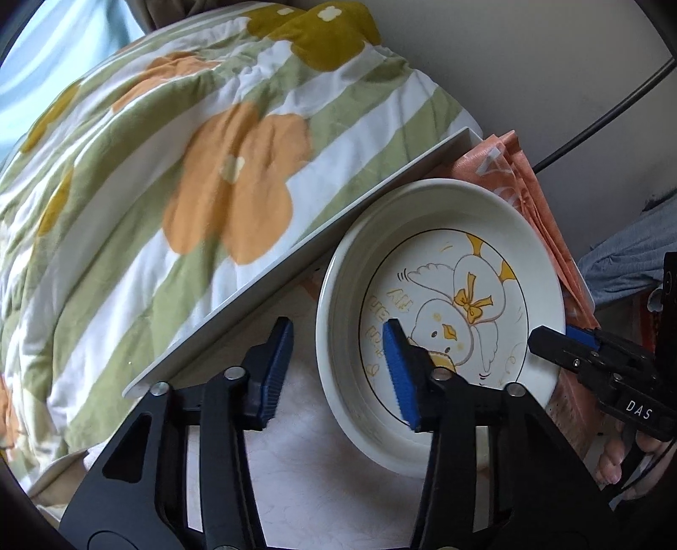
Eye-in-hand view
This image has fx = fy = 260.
What's the distance to point 124,230 from the camera position?
(a) 94.5 centimeters
(b) 28.2 centimeters
(c) 51.6 centimeters
(d) 15.4 centimeters
Answer: b
What's the distance from my viewpoint to point 440,140?
(a) 86.7 centimeters
(b) 40.6 centimeters
(c) 185.2 centimeters
(d) 395.6 centimeters
Answer: b
From where the camera is, is point 354,237 the more distant one compared to point 229,110?
(a) No
(b) Yes
Answer: a
i need the depth for point 316,387
(a) 24.1 centimeters
(b) 12.1 centimeters
(c) 6.0 centimeters
(d) 3.0 centimeters
Answer: b
Estimate depth: point 202,336.
(a) 15.7 centimeters
(b) 9.6 centimeters
Answer: b
Estimate depth: point 230,347.
(a) 20.8 centimeters
(b) 11.6 centimeters
Answer: b
what is distance between point 440,140 and point 229,110
(a) 68.1 centimeters
(b) 37.2 centimeters
Answer: b
